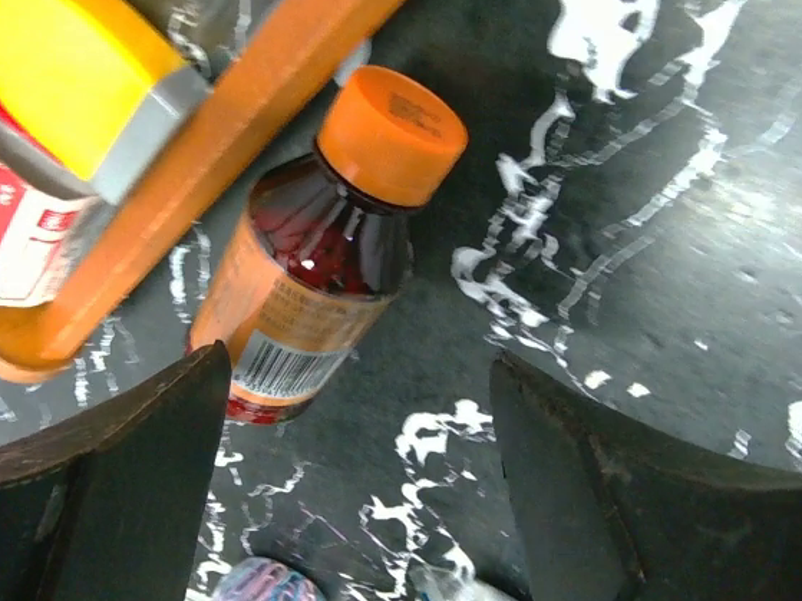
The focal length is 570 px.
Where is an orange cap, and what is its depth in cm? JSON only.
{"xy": [392, 138], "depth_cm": 10.5}
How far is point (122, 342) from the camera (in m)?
0.234
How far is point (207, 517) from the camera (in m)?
0.288
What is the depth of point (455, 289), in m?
0.165
